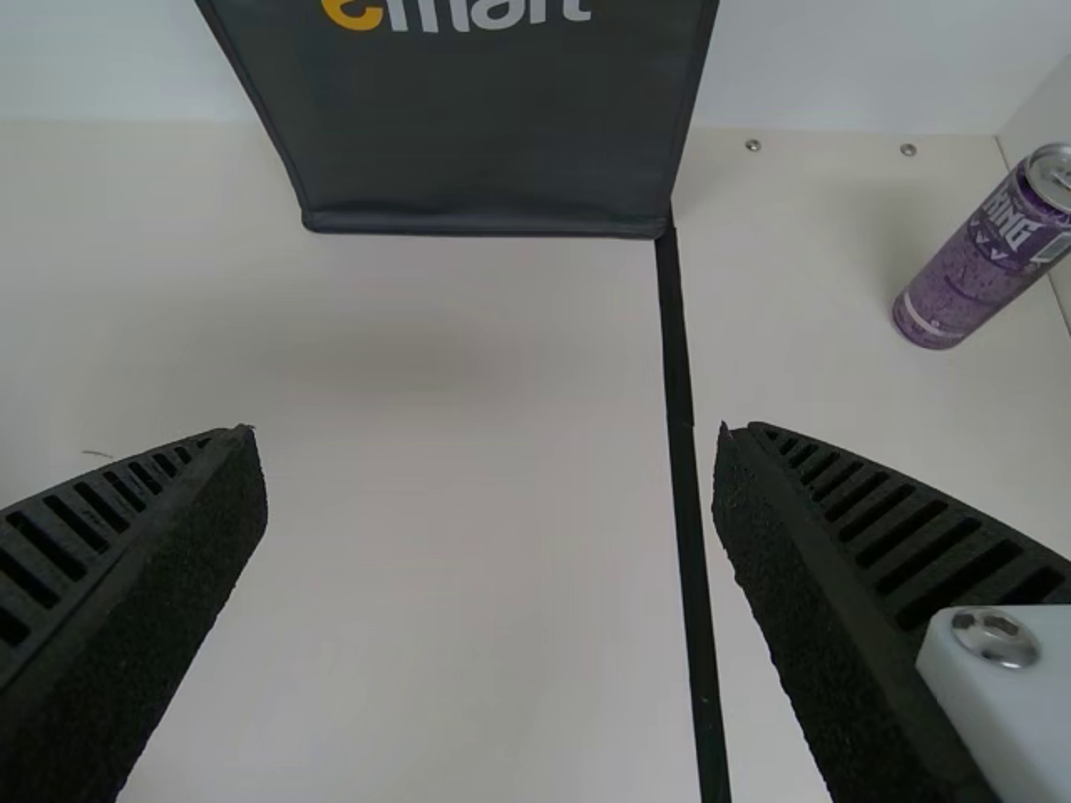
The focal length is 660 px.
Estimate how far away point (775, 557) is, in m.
0.089
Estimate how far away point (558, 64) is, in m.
0.406
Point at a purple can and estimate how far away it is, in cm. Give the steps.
Pixel: (1016, 235)
Edge pixels: (967, 221), (1032, 282)
Span in pixels = √((1032 - 967)² + (282 - 221)²) = 89 px
Real span ≈ 5.5 cm
Depth = focal length × real span / span in pixels = 660 × 5.5 / 89 = 40.8 cm
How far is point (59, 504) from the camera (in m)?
0.085
